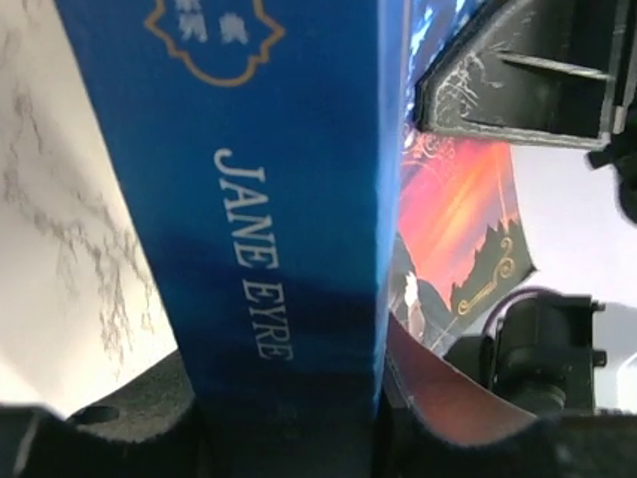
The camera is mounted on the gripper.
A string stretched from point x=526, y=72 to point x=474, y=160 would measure 31 mm.
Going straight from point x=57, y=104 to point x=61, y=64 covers 20 mm.
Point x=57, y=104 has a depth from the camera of 253 mm.
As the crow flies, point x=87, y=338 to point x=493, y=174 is 179 mm.
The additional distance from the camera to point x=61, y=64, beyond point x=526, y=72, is 77 mm.
